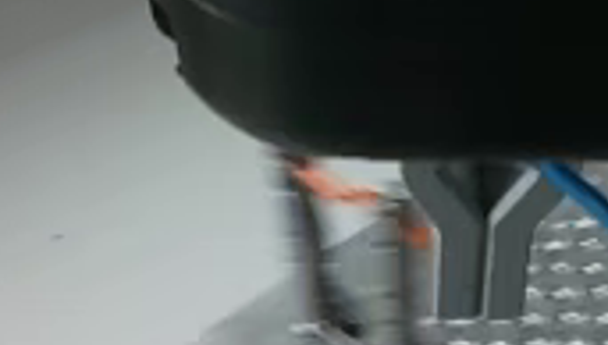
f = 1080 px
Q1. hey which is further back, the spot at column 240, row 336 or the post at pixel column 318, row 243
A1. The spot at column 240, row 336.

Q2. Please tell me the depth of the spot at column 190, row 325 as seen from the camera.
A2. 1357 mm.

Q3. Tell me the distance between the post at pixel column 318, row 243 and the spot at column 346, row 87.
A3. 129 mm.

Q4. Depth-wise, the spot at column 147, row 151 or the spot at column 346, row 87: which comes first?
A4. The spot at column 346, row 87.

